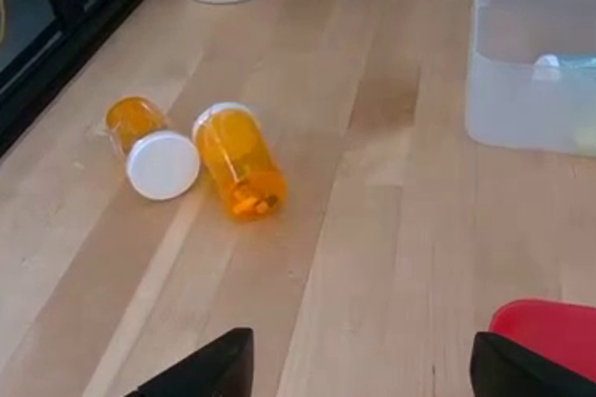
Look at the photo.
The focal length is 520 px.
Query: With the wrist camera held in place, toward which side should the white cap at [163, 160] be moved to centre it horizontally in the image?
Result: right
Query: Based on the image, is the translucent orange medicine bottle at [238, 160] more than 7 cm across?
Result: no
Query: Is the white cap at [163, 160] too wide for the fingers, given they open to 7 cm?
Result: no
